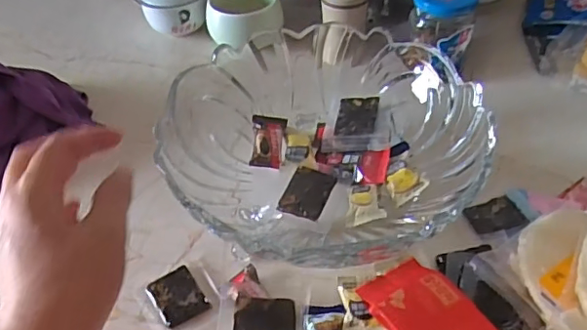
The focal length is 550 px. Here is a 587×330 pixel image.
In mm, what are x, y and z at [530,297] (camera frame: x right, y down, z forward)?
(140, 78, 322)

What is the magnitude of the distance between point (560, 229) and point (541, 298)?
54mm

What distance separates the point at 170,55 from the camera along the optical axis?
615mm

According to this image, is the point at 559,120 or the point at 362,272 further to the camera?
the point at 559,120

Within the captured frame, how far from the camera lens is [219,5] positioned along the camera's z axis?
1.919 ft

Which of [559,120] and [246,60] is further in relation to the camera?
[559,120]

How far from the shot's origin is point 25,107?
0.485 meters

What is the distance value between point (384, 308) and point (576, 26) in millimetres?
374

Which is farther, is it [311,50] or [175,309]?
[311,50]

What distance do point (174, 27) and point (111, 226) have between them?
14.72 inches

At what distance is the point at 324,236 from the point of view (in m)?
0.393

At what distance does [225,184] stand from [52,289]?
0.207m

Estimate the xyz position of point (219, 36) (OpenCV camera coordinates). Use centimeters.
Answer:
(-8.0, -13.8, 59.0)

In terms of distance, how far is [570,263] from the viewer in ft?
1.061

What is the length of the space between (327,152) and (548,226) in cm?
17.3

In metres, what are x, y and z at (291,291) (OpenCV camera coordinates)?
(-0.002, 0.092, 0.397)

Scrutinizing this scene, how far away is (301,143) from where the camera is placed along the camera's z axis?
445 millimetres

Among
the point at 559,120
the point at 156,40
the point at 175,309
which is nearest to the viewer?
the point at 175,309

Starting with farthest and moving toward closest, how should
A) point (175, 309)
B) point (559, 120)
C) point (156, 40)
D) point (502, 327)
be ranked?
point (156, 40) → point (559, 120) → point (175, 309) → point (502, 327)

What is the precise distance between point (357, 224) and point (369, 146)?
0.071 metres

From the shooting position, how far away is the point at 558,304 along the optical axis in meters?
0.307

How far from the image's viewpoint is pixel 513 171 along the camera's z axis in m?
0.480

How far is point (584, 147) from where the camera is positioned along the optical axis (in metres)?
0.490
